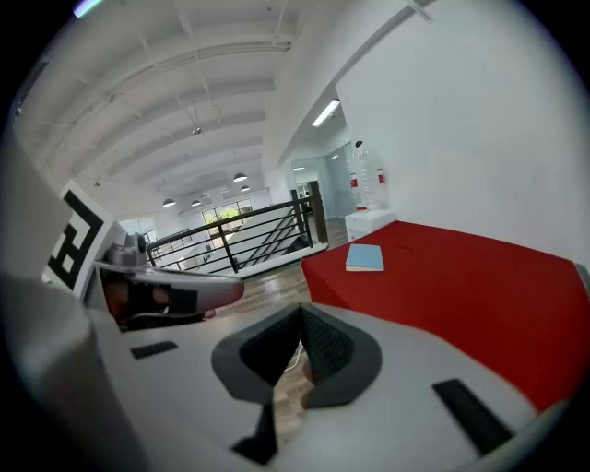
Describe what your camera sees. You are looking past your gripper at a red-topped surface with a flat light blue item on it, next to a white wall. Beyond it are a dark railing, large clear bottles on a white stand, and a bright, open indoor space with a high white ceiling and hanging lamps.
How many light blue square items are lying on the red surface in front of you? There is one light blue square item on the red surface.
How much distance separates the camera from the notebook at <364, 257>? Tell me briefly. It's 57.0 centimetres away.
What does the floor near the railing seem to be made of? The floor looks like wood or wood-effect planks.
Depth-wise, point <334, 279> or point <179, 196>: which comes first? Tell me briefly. That would be point <334, 279>.
